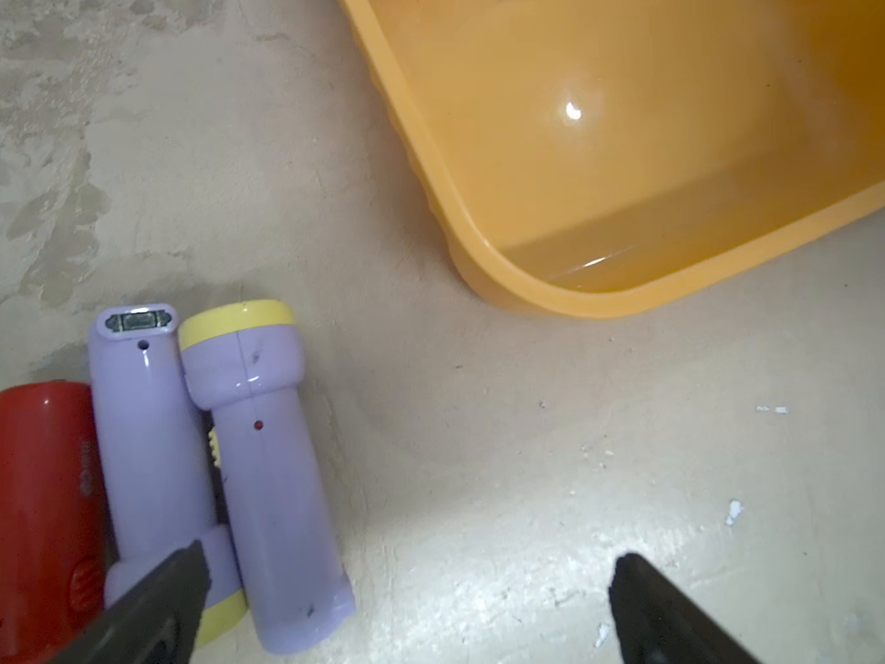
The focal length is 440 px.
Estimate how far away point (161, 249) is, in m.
0.207
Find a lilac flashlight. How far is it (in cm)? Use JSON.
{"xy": [244, 363], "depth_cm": 15.7}
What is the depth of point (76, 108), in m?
0.218
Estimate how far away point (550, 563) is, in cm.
18.9
